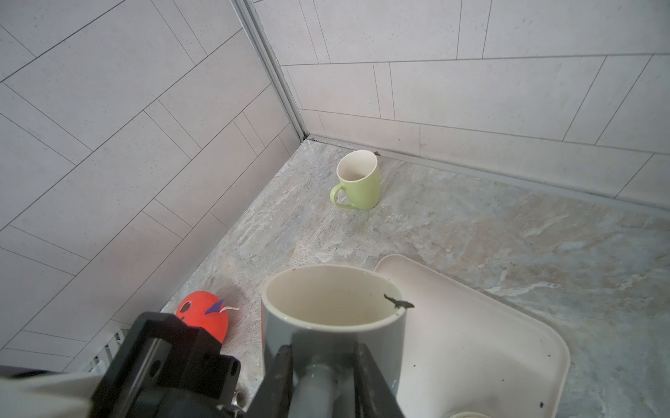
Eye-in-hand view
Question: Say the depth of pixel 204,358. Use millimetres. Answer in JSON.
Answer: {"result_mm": 120}

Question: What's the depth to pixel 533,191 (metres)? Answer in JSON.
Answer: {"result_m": 0.428}

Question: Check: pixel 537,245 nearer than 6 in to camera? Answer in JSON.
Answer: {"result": false}

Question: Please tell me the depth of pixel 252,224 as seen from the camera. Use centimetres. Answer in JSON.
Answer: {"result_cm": 64.0}

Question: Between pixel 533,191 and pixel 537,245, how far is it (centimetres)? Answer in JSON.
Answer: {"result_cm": 10.6}

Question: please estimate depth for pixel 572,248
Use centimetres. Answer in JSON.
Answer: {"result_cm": 36.3}

